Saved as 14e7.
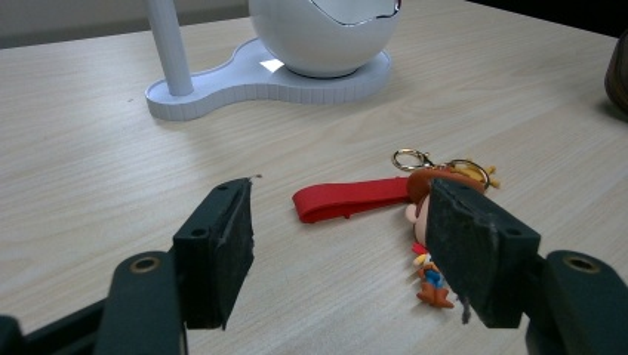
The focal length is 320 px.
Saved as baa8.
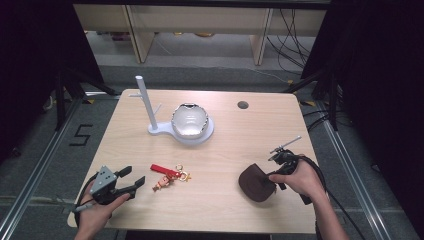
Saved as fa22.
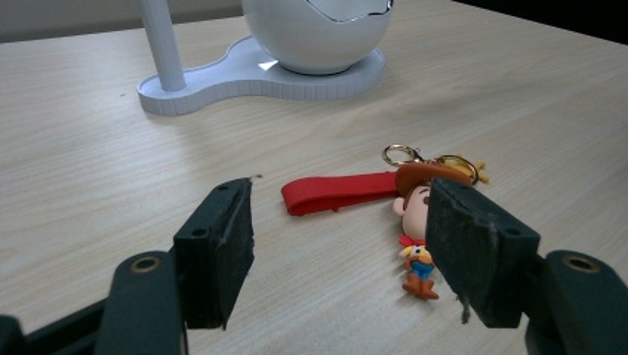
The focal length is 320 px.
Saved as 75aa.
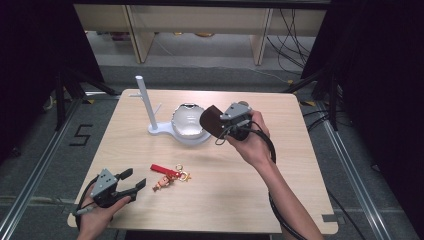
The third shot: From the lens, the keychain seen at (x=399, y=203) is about 176 mm away.
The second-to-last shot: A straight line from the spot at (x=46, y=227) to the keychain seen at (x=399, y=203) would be 190 mm long.
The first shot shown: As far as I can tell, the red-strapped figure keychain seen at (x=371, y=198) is 188 mm from the camera.
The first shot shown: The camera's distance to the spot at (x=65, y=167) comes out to 215 mm.
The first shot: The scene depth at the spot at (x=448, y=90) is 324 mm.
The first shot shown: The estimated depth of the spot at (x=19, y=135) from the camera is 242 mm.
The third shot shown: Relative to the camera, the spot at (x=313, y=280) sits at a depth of 154 mm.
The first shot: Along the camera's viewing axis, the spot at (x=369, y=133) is 258 mm out.
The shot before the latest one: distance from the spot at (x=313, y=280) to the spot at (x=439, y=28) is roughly 481 mm
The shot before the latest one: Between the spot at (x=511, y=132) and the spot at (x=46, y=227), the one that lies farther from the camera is the spot at (x=511, y=132).
